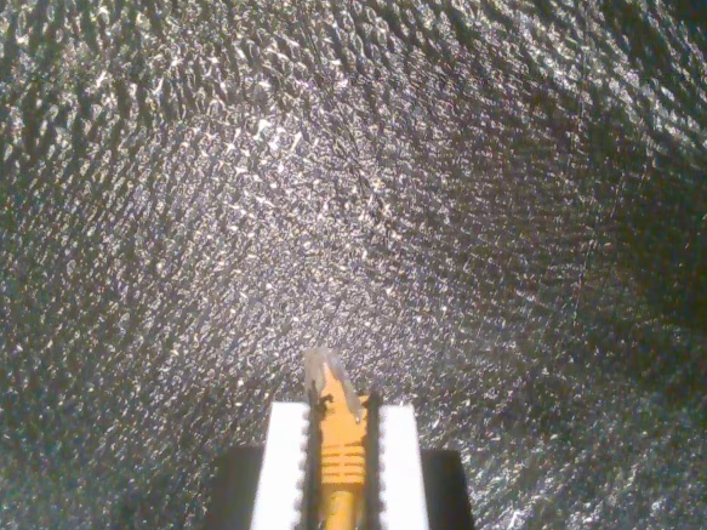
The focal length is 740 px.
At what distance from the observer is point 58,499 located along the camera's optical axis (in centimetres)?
31.7

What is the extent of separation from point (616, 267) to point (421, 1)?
0.543ft

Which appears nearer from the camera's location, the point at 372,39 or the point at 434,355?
the point at 434,355

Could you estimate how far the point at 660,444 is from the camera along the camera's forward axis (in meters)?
0.331

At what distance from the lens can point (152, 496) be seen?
0.317m

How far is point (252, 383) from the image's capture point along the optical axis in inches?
13.02

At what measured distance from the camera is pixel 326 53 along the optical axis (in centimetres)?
37.3

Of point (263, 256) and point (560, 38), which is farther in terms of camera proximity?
point (560, 38)

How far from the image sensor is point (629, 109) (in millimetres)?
374

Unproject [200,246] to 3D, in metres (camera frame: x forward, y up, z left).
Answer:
(0.346, 0.009, 0.072)

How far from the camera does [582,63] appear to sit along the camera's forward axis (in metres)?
0.378

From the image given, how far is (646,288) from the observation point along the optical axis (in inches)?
13.79

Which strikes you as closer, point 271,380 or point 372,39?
point 271,380

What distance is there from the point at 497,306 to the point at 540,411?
5.1 centimetres

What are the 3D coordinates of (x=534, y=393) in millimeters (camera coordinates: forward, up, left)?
(333, -58, -81)

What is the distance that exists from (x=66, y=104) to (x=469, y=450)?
0.250 meters

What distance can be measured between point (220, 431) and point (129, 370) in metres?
0.049

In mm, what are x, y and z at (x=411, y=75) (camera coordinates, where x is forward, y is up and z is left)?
(372, 95, -29)

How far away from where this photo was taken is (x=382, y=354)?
33.6 centimetres

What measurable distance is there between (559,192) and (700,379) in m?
0.107

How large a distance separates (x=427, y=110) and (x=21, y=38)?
0.204 m
